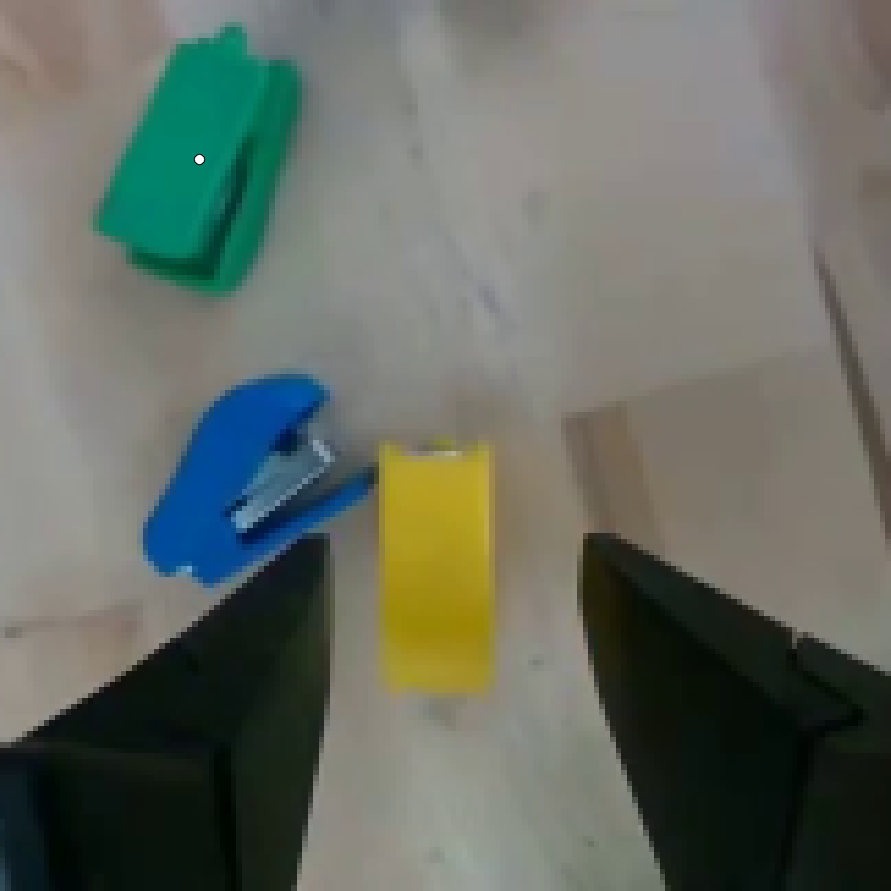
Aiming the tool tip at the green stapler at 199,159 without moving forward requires 2 inches to the left and 2 inches up.
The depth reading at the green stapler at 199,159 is 5 inches.
